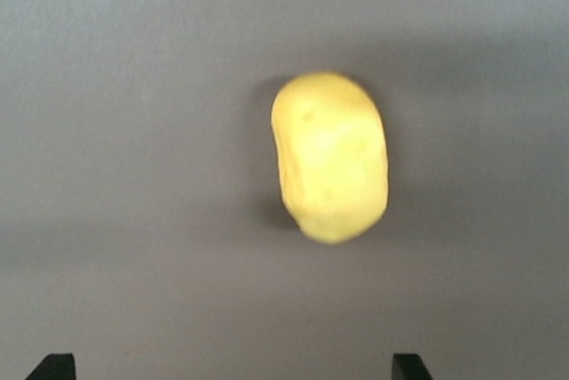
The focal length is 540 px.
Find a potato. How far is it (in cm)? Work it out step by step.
Pixel: (324, 117)
Edge pixels: (320, 72), (343, 240)
Size in the image = sqrt((343 - 320)^2 + (240 - 72)^2) = 170 px
True size: about 8.3 cm
Depth = focal length * true size / size in the image = 540 * 8.3 / 170 = 26.4 cm
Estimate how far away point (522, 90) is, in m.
0.304
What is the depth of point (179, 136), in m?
0.311
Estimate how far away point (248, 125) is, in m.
0.309
